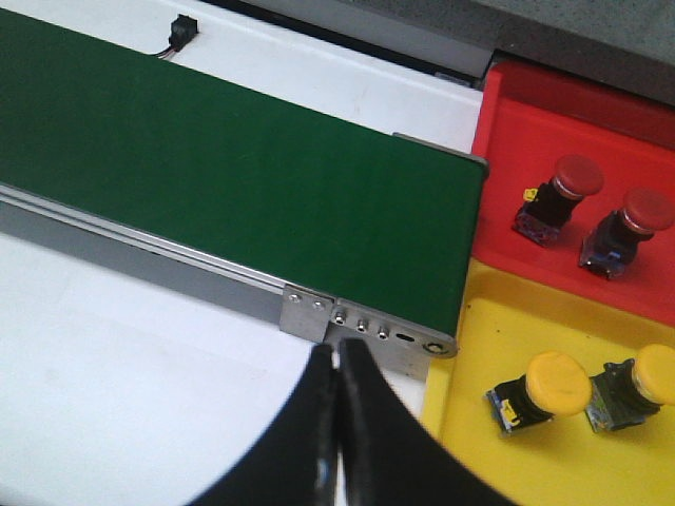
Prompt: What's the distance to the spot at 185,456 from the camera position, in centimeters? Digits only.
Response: 32.5

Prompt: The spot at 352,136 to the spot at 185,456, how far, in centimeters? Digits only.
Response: 24.8

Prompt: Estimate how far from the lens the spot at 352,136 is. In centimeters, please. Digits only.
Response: 39.4

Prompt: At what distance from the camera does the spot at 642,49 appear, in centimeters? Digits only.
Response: 46.1

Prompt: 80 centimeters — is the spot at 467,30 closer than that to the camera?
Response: yes

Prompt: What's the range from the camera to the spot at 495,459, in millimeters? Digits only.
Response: 344

